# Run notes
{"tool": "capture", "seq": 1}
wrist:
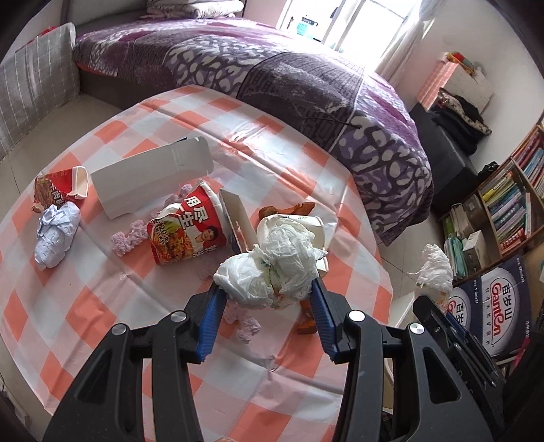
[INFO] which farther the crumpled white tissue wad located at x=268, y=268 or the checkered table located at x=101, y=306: the checkered table
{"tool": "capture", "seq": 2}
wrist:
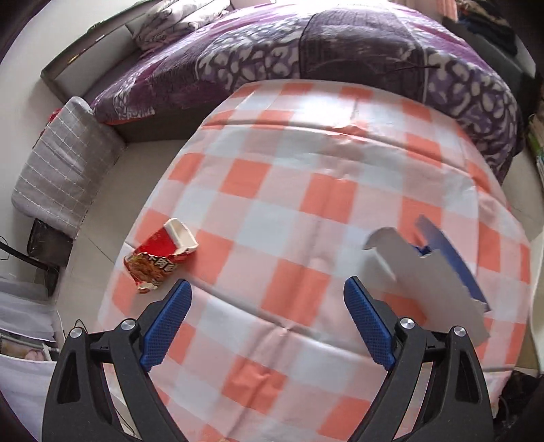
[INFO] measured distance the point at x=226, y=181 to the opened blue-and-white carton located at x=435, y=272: 25.9 centimeters
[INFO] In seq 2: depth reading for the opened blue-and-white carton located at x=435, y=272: 12.1 centimeters
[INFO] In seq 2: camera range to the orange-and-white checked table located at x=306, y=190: 23.9 centimeters
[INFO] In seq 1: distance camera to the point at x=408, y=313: 27.9 centimeters
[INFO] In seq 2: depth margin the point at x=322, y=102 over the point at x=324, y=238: 8.0 centimeters
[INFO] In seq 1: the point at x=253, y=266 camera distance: 10.7 centimeters
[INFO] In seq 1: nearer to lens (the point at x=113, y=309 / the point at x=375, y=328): the point at x=375, y=328
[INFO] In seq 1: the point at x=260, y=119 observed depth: 40.1 centimeters
